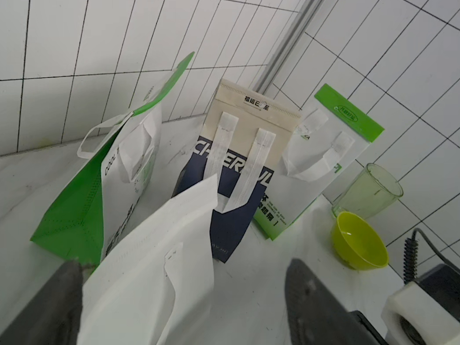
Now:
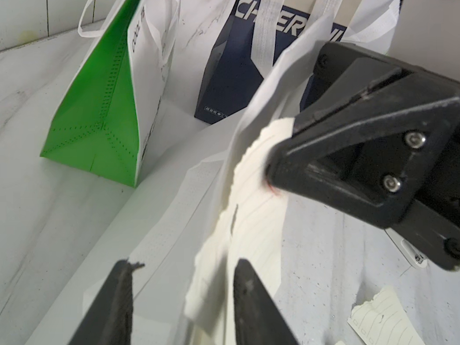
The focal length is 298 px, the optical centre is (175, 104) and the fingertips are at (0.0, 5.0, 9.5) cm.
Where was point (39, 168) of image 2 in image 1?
[27, 250]
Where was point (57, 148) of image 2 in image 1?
[44, 235]
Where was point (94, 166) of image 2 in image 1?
[69, 255]
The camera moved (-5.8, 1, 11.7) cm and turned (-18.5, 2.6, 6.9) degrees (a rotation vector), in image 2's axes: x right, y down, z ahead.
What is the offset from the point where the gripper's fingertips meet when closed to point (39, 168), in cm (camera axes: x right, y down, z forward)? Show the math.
In image 1: (27, 250)
Lens distortion: small
With the camera's turn undone = (27, 250) rotated by (18.5, -2.6, -6.9) degrees = (38, 161)
Parallax in y = 161 − 168 = -7 px, too small to triangulate
Estimated depth ≈ 31.1 cm
Right of the camera ≈ -14.4 cm
Down from the camera ≈ 6.3 cm
From the fingertips = (right, down, depth) − fingertips = (-14.4, 6.3, 31.1) − (0.0, 5.0, 9.5) = (-14.4, 1.3, 21.6) cm
Is that point where the fingertips would close? no
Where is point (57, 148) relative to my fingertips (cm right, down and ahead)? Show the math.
In image 1: (44, 235)
Lens distortion: small
With the camera's turn undone = (44, 235) rotated by (18.5, -2.6, -6.9) degrees = (50, 147)
Parallax in x = 50 − 57 = -7 px, too small to triangulate
Estimated depth ≈ 31.1 cm
Right of the camera ≈ -12.5 cm
Down from the camera ≈ 4.3 cm
From the fingertips = (right, down, depth) − fingertips = (-12.5, 4.3, 31.1) − (0.0, 5.0, 9.5) = (-12.5, -0.7, 21.6) cm
Is that point where the fingertips would close? no
